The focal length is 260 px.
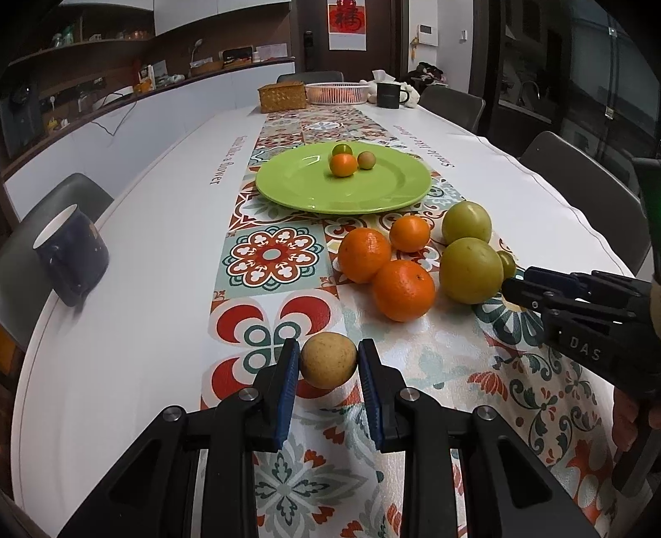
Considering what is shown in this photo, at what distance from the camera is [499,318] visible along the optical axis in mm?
167

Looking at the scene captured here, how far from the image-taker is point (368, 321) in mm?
172

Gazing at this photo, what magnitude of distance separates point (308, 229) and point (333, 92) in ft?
2.519

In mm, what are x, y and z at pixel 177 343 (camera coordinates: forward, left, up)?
(160, 113, -54)

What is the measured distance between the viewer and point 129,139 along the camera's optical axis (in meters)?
0.874

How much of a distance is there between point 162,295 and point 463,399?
0.806ft

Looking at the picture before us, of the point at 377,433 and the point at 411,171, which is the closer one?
the point at 377,433

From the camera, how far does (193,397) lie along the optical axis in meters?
0.132

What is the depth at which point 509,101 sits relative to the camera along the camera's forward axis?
5.722 ft

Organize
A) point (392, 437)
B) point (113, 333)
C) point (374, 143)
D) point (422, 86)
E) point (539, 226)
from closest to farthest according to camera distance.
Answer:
point (392, 437), point (113, 333), point (539, 226), point (374, 143), point (422, 86)

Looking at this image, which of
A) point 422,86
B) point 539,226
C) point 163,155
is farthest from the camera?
point 422,86

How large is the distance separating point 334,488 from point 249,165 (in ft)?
1.379

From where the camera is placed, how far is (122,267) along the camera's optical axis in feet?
0.733

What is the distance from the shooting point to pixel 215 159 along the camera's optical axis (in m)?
0.428

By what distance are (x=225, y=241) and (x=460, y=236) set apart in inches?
8.63

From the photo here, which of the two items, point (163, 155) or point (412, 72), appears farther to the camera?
point (412, 72)

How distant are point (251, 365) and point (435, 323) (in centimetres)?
12.8

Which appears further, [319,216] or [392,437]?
[319,216]

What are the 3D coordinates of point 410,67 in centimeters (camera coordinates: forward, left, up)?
(165.9, -69.6, 176.2)

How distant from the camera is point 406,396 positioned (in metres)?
0.074

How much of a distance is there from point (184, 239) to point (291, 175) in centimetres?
15.6

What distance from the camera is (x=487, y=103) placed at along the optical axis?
136.4 cm

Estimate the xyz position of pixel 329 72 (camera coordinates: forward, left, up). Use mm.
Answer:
(1100, 3, 1067)
